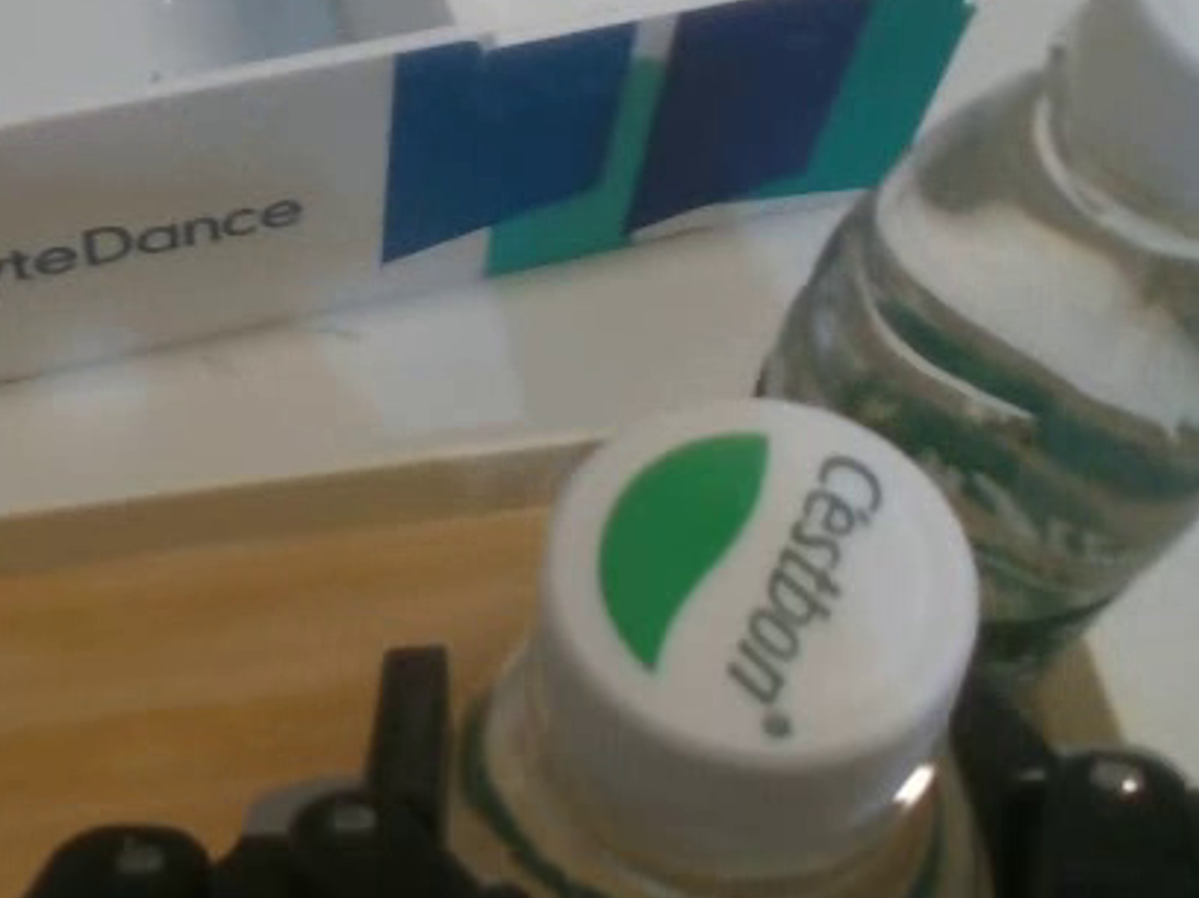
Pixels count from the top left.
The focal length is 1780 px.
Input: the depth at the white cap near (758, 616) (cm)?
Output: 14.1 centimetres
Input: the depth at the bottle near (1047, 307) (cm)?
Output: 20.0 centimetres
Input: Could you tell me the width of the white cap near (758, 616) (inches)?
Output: 1.3 inches
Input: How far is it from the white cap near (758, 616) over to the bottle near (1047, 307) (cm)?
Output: 8.1 centimetres
